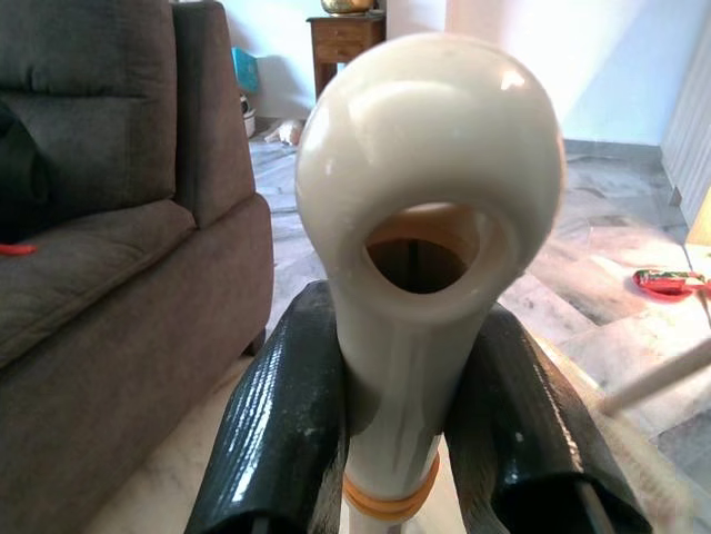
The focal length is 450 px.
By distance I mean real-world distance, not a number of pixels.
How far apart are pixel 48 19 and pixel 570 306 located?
146.2cm

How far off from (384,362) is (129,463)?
94.7 centimetres

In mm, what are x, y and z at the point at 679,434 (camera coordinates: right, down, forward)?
(722, 381, 1012)

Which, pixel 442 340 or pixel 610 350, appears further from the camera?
pixel 610 350

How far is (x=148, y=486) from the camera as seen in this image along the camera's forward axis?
3.152ft

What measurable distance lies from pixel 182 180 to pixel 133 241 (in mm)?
162

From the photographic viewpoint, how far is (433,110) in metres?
0.070

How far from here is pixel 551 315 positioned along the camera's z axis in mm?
1388

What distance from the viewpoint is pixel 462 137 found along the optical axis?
0.231 feet

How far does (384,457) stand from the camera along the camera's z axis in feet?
0.282

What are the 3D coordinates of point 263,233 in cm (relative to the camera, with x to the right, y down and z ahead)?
(-22.2, -7.5, 107.3)

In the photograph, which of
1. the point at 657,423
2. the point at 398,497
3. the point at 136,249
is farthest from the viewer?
the point at 657,423

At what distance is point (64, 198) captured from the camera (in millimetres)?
797

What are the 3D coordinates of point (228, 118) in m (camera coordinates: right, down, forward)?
(-0.261, -0.295, 0.914)

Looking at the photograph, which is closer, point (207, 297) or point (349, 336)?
point (349, 336)

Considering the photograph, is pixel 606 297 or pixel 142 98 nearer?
pixel 142 98

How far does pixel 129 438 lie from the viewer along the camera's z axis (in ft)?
2.665

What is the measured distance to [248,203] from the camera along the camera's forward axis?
1.023 meters

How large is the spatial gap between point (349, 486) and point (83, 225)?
0.841 metres

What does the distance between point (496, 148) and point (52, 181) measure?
0.912 meters

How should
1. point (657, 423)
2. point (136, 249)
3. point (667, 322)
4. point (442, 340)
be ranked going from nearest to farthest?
point (442, 340), point (136, 249), point (657, 423), point (667, 322)

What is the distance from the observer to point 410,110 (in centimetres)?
7.1

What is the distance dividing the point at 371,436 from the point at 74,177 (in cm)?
88.9
